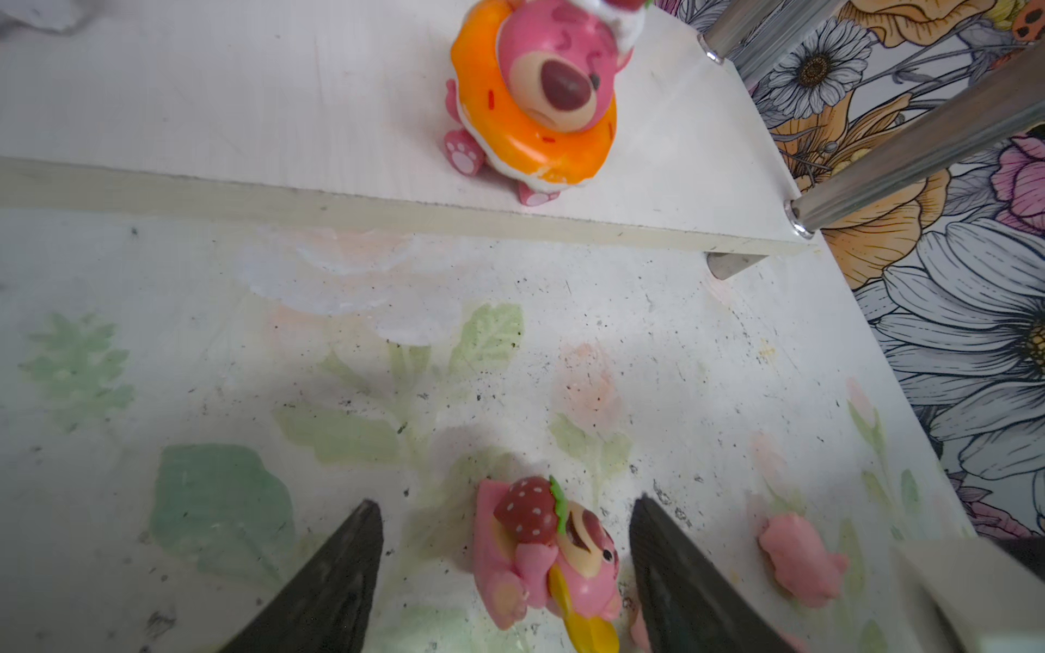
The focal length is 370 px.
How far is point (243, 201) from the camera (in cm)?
9.6
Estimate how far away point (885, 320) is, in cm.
49.3
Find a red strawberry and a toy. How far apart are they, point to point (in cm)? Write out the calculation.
Red strawberry: pixel (524, 511), depth: about 12.3 cm
Toy: pixel (546, 552), depth: about 12.0 cm
Difference in the image plane: about 1.3 cm
Depth difference = 12.3 - 12.0 = 0.3 cm
Straight-line distance = sqrt(difference in the image plane^2 + depth difference^2) = sqrt(1.3^2 + 0.3^2) = 1.3 cm
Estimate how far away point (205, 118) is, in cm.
9.3
